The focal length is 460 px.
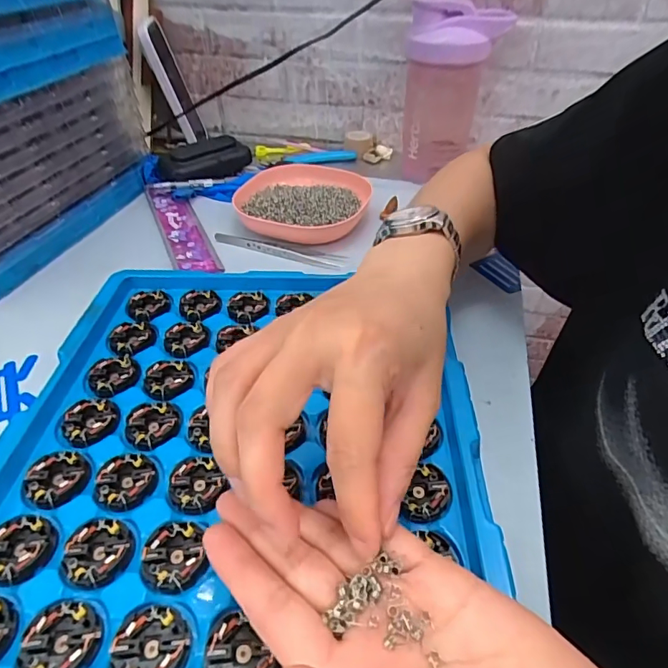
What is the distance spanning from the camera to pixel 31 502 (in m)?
0.25

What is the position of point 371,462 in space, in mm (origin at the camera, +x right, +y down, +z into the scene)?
(14, 47, 170)

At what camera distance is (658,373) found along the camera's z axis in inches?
8.40

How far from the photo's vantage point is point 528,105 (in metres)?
0.54

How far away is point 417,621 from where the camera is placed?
0.17 m

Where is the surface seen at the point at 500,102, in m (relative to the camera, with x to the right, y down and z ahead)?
(0.200, -0.277, 0.553)

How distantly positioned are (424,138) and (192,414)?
41.4 cm

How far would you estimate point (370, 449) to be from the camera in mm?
171

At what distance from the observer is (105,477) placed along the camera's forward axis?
0.25m

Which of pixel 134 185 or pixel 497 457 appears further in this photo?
pixel 134 185

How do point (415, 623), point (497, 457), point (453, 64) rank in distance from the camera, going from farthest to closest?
point (453, 64), point (497, 457), point (415, 623)

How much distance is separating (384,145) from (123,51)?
31.9cm

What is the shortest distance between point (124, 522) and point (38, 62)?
1.273ft

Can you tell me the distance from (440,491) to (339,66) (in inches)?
21.30

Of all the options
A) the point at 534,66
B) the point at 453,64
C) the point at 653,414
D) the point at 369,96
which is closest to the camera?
the point at 653,414

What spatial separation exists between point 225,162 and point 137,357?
318mm

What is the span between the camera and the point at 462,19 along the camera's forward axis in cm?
44.1

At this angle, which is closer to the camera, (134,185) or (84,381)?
(84,381)

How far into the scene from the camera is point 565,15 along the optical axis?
1.604 feet

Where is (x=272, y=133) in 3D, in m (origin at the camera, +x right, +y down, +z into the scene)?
(-0.088, -0.286, 0.658)

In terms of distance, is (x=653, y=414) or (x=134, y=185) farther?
(x=134, y=185)

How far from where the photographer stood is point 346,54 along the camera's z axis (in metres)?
0.57

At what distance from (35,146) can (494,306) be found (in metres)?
0.42
